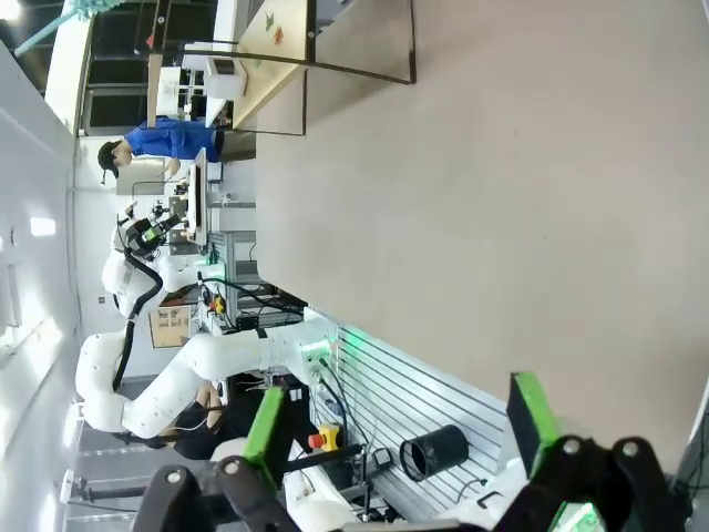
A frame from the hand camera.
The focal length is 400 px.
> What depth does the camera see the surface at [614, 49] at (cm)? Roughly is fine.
25
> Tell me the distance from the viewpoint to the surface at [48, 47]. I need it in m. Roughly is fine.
3.28
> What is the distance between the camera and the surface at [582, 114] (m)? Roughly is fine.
0.30
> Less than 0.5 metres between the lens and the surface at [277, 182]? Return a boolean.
False
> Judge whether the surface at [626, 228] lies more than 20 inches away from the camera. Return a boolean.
False
